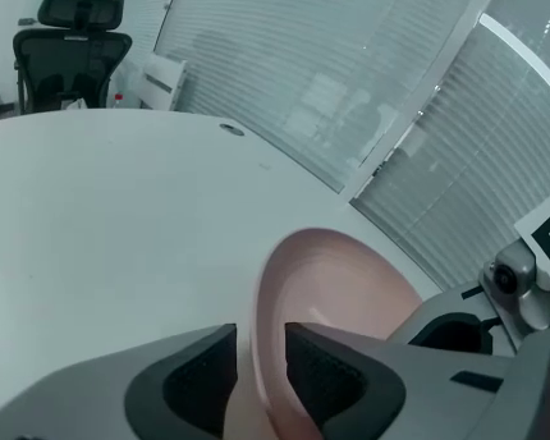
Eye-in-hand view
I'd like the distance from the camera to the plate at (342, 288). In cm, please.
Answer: 18.2 centimetres.
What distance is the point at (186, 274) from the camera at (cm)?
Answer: 13.3 centimetres.
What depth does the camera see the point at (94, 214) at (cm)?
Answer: 12.3 centimetres.
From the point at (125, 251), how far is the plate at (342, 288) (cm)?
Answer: 19.4 centimetres.
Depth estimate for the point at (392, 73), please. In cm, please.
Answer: 33.5 centimetres.
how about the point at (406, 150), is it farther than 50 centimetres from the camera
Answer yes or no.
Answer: No.
